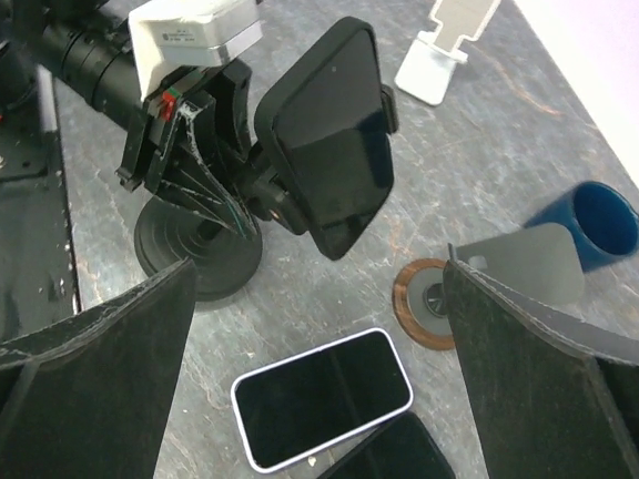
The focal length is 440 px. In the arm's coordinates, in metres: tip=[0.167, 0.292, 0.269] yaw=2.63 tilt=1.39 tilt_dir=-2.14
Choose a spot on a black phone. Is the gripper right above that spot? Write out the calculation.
Black phone: pixel (323, 124)
Going straight down, the gripper lands at: (244, 381)
Offset right in the picture ≈ 0.006 m
Offset up in the picture ≈ 0.080 m
Picture right, in the arm's axes = (cos(yaw), sin(yaw)) = (cos(2.63), sin(2.63)) = (-0.872, 0.490)
Picture up, in the arm's axes = (-sin(yaw), cos(yaw)) = (-0.490, -0.872)
Move = offset right × picture right + offset up × picture up = 0.006 × (-0.872, 0.490) + 0.080 × (-0.490, -0.872) = (-0.044, -0.067) m
New position = tip + move = (0.167, 0.292) + (-0.044, -0.067) = (0.123, 0.225) m
Distance to move = √((-0.044)² + (-0.067)²) = 0.080 m
Lined up (within 0.02 m)? 0.080 ≥ 0.02, so no
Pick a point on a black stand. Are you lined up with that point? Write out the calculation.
Black stand: pixel (170, 235)
Going straight down, the gripper lands at: (244, 381)
Offset right in the picture ≈ -0.075 m
Offset up in the picture ≈ 0.113 m
Picture right, in the arm's axes = (cos(yaw), sin(yaw)) = (cos(2.63), sin(2.63)) = (-0.872, 0.490)
Picture up, in the arm's axes = (-sin(yaw), cos(yaw)) = (-0.490, -0.872)
Move = offset right × picture right + offset up × picture up = -0.075 × (-0.872, 0.490) + 0.113 × (-0.490, -0.872) = (0.010, -0.135) m
New position = tip + move = (0.167, 0.292) + (0.010, -0.135) = (0.177, 0.157) m
Distance to move = √(0.010² + (-0.135)²) = 0.135 m
Lined up (within 0.02 m)? 0.135 ≥ 0.02, so no
